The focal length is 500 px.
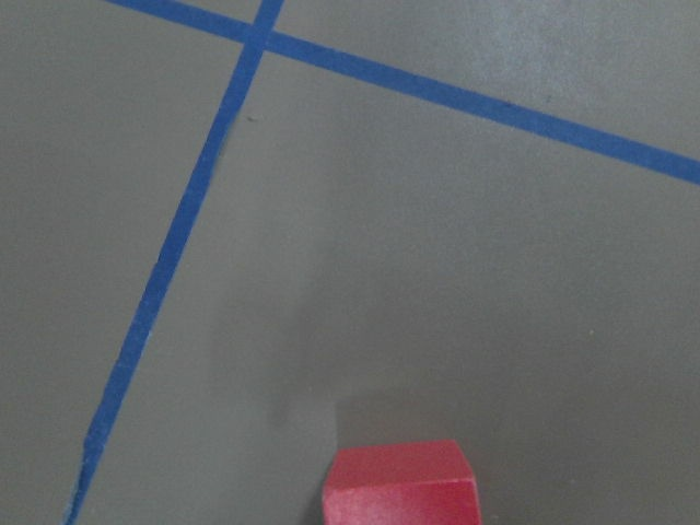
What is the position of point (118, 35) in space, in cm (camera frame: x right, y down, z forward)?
(-10.1, -9.8, 22.0)

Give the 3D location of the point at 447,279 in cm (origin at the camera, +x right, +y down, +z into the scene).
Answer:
(3.9, 0.8, 20.4)

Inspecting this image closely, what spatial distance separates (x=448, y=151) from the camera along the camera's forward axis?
8.19 inches

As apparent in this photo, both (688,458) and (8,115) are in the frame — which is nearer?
(688,458)

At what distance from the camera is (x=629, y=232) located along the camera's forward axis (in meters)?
0.202

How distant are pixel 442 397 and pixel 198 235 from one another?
11.9cm

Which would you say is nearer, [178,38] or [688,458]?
[688,458]

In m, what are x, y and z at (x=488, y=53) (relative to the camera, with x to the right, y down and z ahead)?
(0.058, -0.087, 0.211)

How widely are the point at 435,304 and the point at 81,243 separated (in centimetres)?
15.0

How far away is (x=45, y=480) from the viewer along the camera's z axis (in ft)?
0.674

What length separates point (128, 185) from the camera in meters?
0.214

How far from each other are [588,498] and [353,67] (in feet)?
0.647

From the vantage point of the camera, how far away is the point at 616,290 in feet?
0.657

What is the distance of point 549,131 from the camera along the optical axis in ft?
0.678

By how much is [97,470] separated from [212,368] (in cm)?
6.3

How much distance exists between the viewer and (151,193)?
213mm

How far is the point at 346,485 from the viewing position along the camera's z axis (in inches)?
6.51

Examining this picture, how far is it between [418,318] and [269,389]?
0.218 ft

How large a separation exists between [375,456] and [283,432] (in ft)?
0.127

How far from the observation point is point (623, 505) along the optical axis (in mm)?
194
